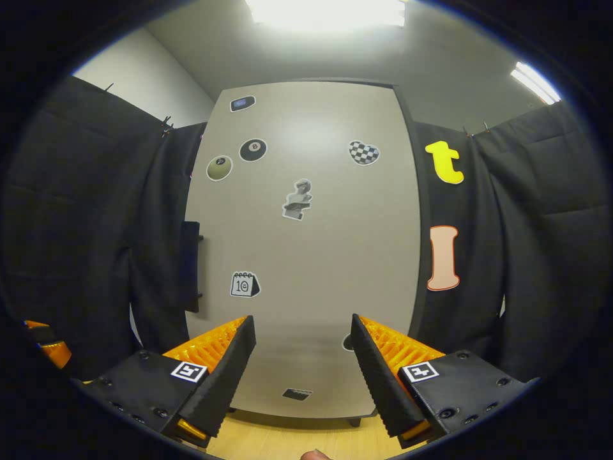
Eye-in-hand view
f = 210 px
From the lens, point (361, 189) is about 28.2 cm away.
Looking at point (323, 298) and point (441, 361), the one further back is point (323, 298).
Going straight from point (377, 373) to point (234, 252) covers 25.2 cm.
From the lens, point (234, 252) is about 28.1 cm away.
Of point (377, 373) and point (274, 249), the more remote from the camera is point (274, 249).
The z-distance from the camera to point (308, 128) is 30.2 cm.
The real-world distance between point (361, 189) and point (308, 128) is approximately 14.6 cm.
